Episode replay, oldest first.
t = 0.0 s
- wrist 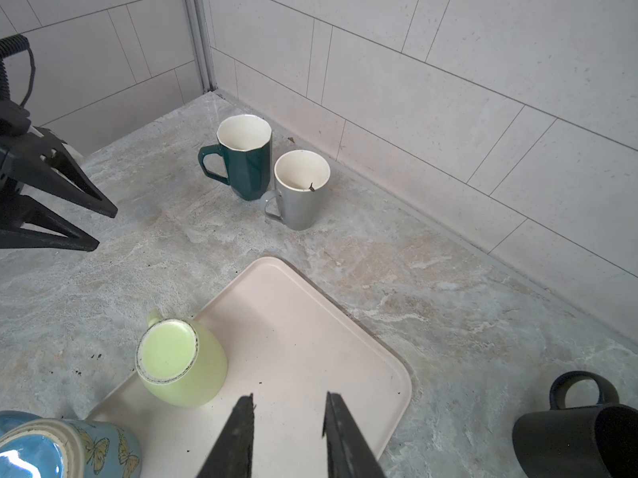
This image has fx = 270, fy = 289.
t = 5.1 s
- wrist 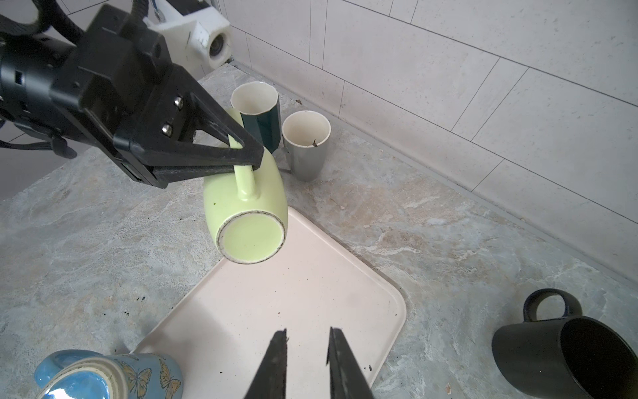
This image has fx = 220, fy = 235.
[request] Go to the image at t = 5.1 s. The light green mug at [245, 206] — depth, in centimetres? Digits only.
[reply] 15.1
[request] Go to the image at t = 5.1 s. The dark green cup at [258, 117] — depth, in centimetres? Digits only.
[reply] 37.7
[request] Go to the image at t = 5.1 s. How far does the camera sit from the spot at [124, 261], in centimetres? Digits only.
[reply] 37.2
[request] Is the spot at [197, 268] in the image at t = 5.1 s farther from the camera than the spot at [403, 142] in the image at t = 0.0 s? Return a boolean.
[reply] false
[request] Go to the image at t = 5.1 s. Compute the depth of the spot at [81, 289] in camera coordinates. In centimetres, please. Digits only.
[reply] 35.0
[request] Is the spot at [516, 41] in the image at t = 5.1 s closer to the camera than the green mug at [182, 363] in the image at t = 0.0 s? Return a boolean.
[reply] false
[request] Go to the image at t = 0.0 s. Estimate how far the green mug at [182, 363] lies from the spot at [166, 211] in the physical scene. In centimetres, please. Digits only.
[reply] 30.3
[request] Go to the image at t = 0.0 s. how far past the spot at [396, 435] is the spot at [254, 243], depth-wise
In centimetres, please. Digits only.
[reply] 12.0
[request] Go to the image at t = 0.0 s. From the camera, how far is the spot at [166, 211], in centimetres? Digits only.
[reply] 44.7
